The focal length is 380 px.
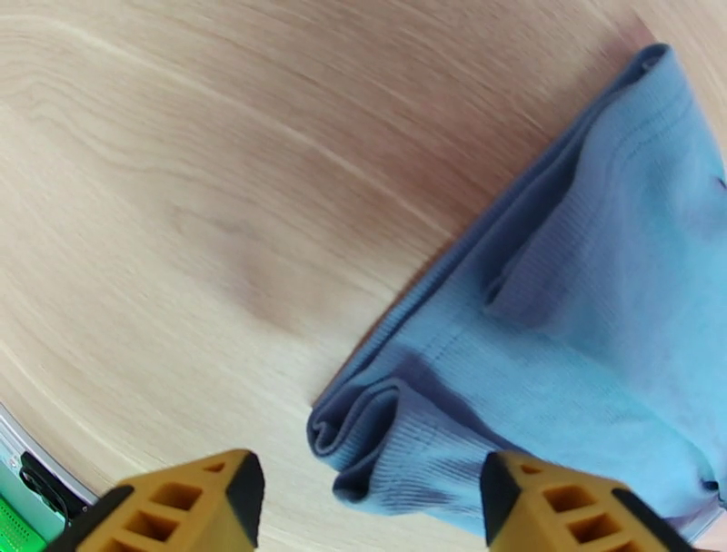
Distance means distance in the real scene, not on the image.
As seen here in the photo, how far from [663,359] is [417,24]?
0.489ft

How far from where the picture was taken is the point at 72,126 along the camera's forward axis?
0.097m

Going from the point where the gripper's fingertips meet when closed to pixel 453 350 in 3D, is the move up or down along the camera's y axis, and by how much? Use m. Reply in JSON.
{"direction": "up", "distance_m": 0.027}

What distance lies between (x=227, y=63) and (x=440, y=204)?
0.075 meters

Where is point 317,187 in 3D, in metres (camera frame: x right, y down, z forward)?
(-0.014, -0.027, 0.104)

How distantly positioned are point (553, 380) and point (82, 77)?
20.7cm

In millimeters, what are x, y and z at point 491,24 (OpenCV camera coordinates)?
(35, -72, 83)

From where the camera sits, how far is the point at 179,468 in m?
0.072

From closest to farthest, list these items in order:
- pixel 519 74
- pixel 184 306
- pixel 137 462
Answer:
pixel 519 74 → pixel 184 306 → pixel 137 462

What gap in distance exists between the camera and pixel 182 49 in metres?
0.089

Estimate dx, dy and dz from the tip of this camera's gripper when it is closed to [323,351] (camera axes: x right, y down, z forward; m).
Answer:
(-0.017, -0.027, 0.032)

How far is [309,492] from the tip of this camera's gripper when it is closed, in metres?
0.080

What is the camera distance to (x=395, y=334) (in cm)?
11.6

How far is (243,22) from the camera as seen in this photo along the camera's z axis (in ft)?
0.282

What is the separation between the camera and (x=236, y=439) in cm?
14.1

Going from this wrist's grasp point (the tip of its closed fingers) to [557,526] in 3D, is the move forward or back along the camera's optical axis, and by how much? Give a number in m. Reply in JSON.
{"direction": "back", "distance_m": 0.037}

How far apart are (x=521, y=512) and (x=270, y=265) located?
0.095 meters

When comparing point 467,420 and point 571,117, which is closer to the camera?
point 571,117

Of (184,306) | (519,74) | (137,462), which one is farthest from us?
(137,462)

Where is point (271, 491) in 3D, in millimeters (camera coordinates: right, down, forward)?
(-44, 95, 152)

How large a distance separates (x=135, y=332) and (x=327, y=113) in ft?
0.348

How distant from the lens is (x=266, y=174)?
103 mm

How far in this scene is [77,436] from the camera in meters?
0.158

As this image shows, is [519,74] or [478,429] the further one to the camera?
[478,429]

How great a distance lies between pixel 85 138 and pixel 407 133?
0.113 m

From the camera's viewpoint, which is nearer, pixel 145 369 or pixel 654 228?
pixel 654 228

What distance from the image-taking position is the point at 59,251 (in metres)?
0.116
